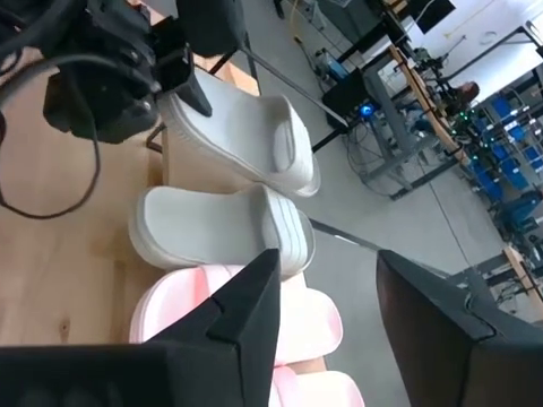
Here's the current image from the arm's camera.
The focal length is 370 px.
Question: From the camera, how far is the surface at x=420, y=252?
(A) 612 cm
(B) 1074 cm
(C) 199 cm
(D) 349 cm
Answer: D

Question: Compare the depth of the surface at x=370, y=282 and the surface at x=94, y=178; which is closer to the camera?
(A) the surface at x=94, y=178
(B) the surface at x=370, y=282
Answer: A

Question: Quick sanity check: the surface at x=325, y=228 more than 170 cm out from the camera?
(A) No
(B) Yes
Answer: B

Question: Check whether the distance from the camera to the surface at x=309, y=279 is below 350 cm.
(A) Yes
(B) No
Answer: A

